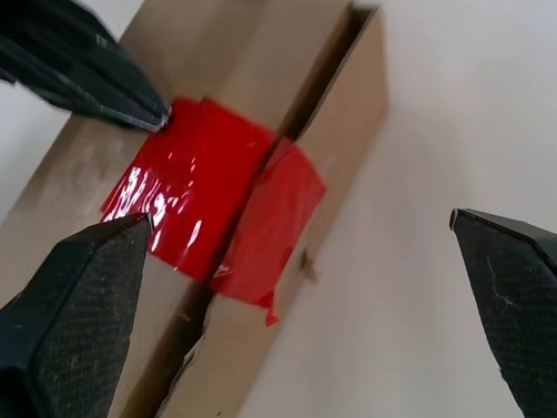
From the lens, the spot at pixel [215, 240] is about 12.6cm away.
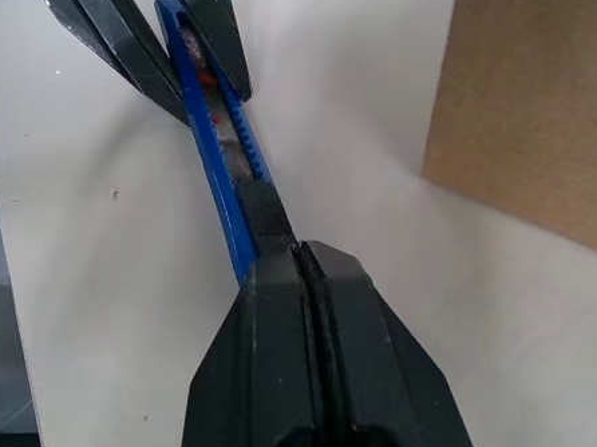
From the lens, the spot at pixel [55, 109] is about 16.4cm away.
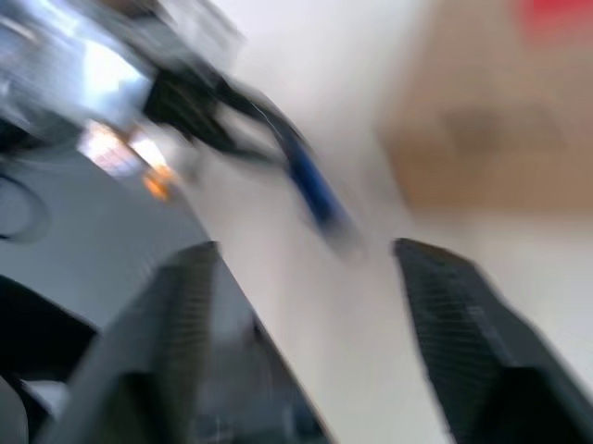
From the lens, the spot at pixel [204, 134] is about 20.5cm away.
